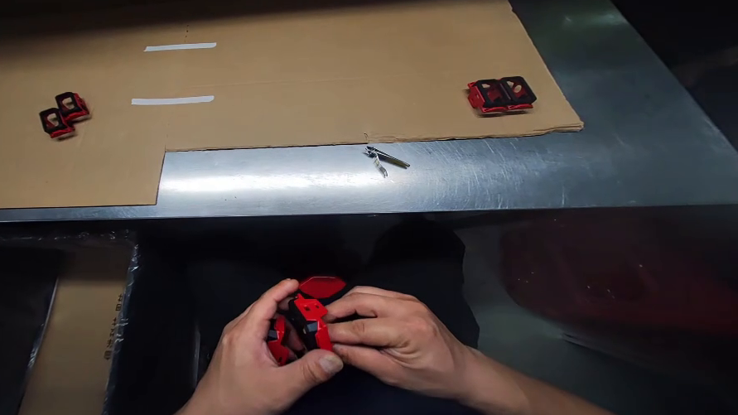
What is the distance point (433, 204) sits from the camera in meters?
0.361

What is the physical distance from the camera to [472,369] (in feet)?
0.834

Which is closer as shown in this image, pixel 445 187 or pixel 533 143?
pixel 445 187

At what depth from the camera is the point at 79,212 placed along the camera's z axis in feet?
0.803

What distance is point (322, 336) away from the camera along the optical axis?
0.210 m

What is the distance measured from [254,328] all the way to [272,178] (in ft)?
0.689

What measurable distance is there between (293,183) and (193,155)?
0.151 metres

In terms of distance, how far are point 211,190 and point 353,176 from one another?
0.609 ft

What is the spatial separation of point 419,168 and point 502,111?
151 millimetres

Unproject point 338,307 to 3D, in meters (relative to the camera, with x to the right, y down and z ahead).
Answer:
(-0.028, 0.114, 0.243)

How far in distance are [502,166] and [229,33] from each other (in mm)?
502

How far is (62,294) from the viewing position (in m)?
0.470

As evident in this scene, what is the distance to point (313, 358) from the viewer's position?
7.70 inches

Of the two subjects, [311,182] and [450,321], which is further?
[450,321]

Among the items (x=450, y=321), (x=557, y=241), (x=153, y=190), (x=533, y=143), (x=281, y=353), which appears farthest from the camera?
(x=557, y=241)

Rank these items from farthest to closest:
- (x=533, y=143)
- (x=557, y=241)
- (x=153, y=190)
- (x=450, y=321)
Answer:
1. (x=557, y=241)
2. (x=450, y=321)
3. (x=533, y=143)
4. (x=153, y=190)

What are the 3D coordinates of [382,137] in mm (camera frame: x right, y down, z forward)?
(18, -125, 365)

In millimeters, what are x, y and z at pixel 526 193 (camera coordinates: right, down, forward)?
(174, -27, 391)

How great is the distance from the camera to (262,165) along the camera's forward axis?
0.318 metres

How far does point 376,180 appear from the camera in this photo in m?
0.350

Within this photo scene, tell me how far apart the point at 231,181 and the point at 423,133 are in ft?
0.876

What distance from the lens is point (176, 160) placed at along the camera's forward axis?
0.292m
